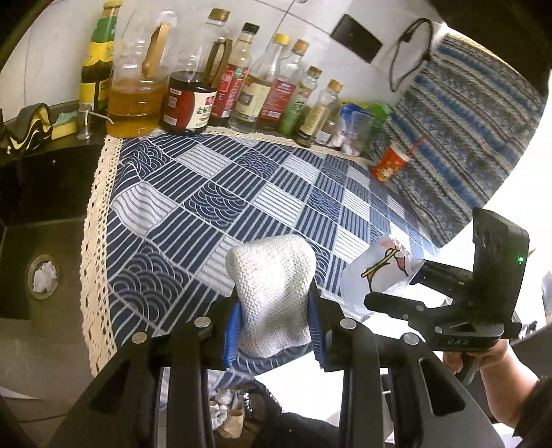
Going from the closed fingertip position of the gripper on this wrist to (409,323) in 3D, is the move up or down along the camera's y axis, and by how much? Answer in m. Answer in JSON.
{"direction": "down", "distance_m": 0.039}

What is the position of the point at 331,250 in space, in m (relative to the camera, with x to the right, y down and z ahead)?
(0.087, 0.032, 0.334)

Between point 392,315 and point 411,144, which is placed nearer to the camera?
point 392,315

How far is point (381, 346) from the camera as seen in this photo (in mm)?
65

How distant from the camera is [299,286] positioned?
10.0cm

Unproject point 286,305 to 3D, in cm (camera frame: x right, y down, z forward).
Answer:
(0.4, 3.6, 9.8)

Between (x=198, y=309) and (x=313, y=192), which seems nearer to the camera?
(x=198, y=309)

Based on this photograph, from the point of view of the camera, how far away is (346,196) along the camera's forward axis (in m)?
0.464

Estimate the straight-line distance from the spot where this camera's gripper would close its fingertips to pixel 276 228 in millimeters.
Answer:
184

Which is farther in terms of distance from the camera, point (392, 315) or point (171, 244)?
point (171, 244)

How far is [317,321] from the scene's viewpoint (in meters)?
0.084

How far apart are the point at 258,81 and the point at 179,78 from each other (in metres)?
0.158

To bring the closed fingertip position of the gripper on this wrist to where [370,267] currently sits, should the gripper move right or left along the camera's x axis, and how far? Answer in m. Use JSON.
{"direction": "right", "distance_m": 0.078}

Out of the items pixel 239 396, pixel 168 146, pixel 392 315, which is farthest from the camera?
pixel 239 396

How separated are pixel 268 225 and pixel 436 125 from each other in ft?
2.176

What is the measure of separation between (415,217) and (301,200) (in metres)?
0.492

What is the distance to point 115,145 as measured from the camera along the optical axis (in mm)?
265

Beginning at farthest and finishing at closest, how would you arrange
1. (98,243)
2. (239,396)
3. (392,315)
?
(239,396), (98,243), (392,315)

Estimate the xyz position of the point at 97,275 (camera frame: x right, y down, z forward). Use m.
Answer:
(-0.183, 0.046, 0.157)

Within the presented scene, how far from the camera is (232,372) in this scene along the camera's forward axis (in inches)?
6.65

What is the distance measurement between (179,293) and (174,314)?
24 mm

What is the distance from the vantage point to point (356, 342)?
0.218 ft

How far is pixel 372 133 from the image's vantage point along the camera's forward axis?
0.661 metres

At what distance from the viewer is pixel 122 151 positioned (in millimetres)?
266

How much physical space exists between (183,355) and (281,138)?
1.737 feet

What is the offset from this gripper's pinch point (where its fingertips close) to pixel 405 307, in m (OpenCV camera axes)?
(0.102, 0.027, 0.009)

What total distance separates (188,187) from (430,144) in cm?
71.5
